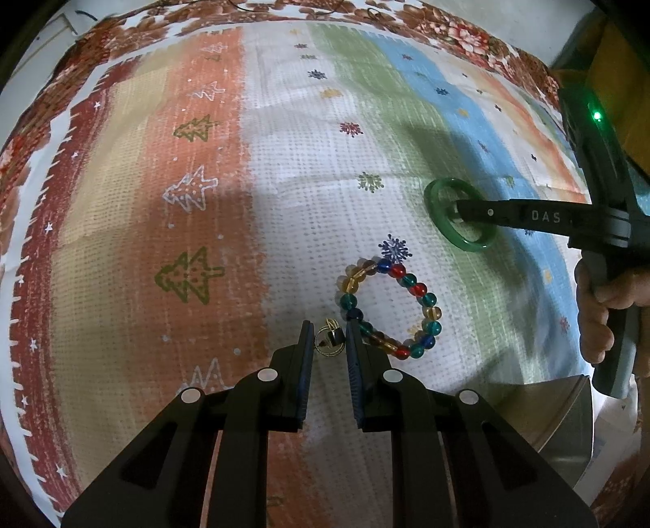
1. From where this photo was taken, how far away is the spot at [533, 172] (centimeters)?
25.9
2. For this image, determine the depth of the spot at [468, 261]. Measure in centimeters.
17.6
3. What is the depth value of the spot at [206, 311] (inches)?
5.0
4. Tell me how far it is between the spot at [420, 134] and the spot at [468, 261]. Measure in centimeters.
14.1
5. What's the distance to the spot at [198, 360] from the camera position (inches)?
4.6
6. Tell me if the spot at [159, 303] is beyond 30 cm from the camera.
nope
